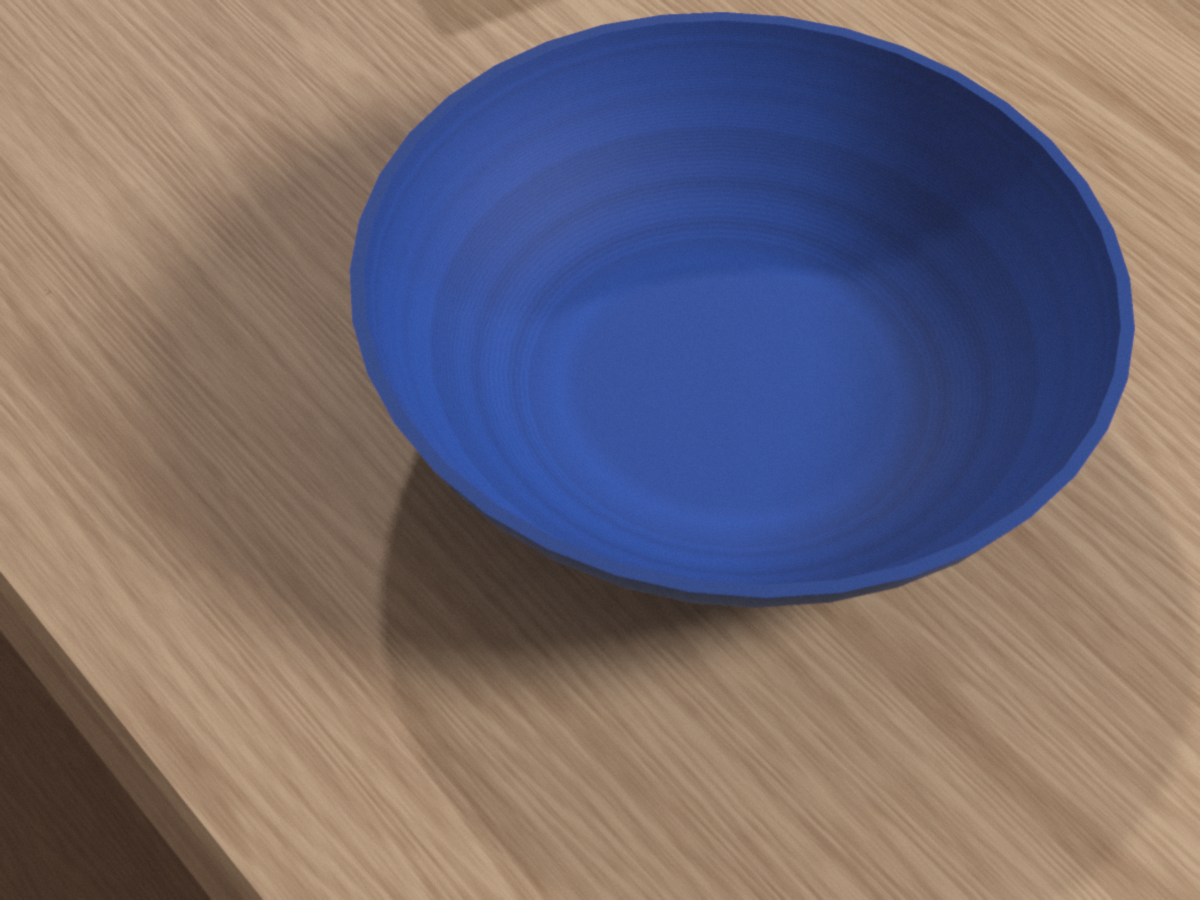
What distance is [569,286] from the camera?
53.2 cm

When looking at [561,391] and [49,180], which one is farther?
[49,180]

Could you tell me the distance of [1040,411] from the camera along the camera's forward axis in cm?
49.2

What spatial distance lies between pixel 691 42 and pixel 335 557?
0.150 metres

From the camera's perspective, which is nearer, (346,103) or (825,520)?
(825,520)

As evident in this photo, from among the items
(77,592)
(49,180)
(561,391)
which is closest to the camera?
(77,592)

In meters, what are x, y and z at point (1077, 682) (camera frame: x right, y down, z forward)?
(0.099, 0.048, 0.476)

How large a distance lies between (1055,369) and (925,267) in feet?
0.159

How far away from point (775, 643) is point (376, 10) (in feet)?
0.710

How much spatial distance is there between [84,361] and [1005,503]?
20.9cm

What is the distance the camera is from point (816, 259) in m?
0.541

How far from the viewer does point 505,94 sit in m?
0.526

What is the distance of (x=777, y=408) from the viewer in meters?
0.513

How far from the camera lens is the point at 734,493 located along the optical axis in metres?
0.498

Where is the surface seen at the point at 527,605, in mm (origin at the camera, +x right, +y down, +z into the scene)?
(-15, 33, 483)

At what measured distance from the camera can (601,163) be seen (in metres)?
0.541

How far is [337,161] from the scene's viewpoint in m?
0.562
